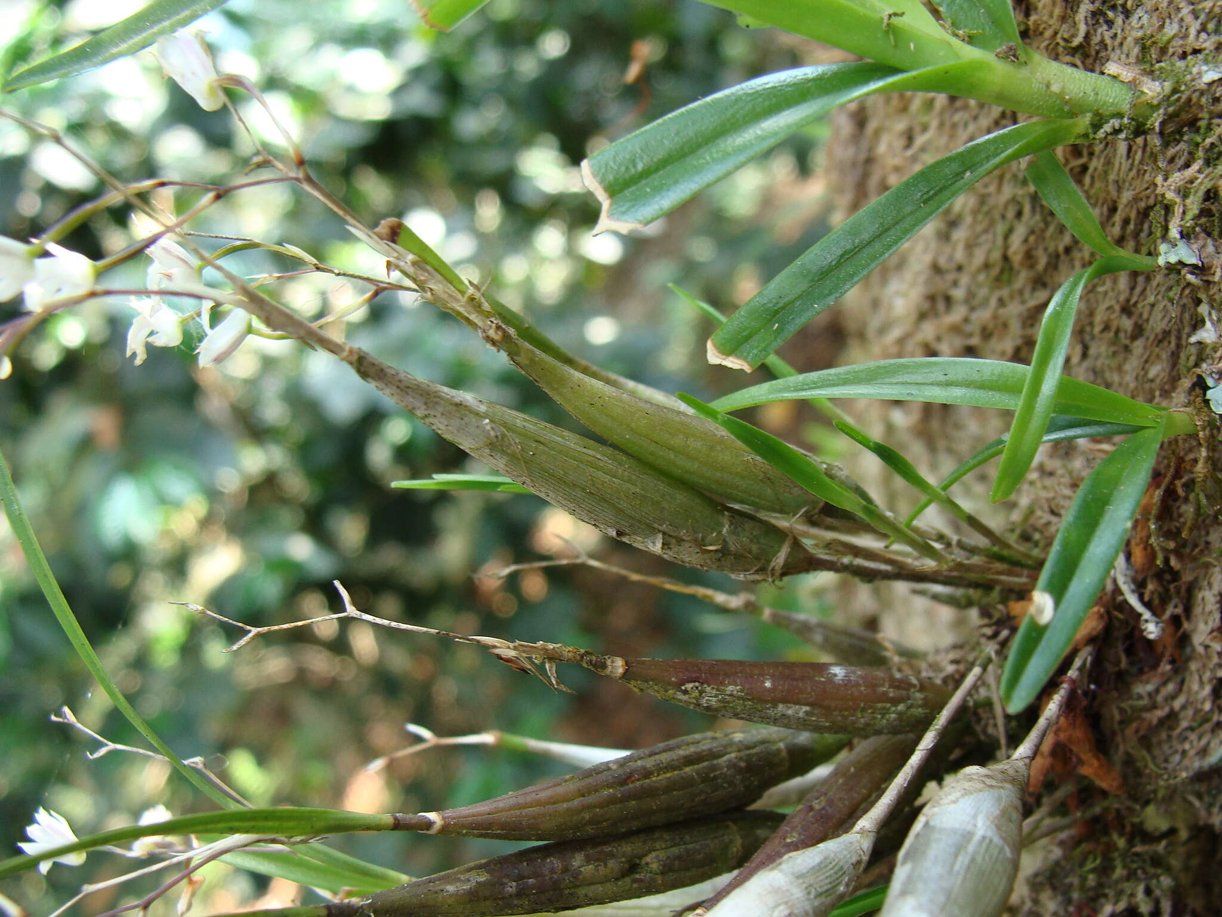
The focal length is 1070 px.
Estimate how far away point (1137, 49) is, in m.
0.157
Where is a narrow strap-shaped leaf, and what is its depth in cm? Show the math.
Pixel: (944, 387)
Edges: (720, 397), (1163, 409)
Size in the image = sqrt((1163 - 720)**2 + (409 - 397)**2) = 443 px
True size ~ 6.4 cm
Distance from the camera = focal length * true size / size in the image = 1070 * 6.4 / 443 = 15.5 cm
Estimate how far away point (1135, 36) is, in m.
0.158
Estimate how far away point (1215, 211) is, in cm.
15.0
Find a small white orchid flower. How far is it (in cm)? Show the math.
Pixel: (191, 67)
Edges: (167, 36), (219, 107)
Size in the image = sqrt((219 - 167)**2 + (107 - 36)**2) = 88 px
True size ~ 1.1 cm
Distance from the camera = focal length * true size / size in the image = 1070 * 1.1 / 88 = 13.4 cm
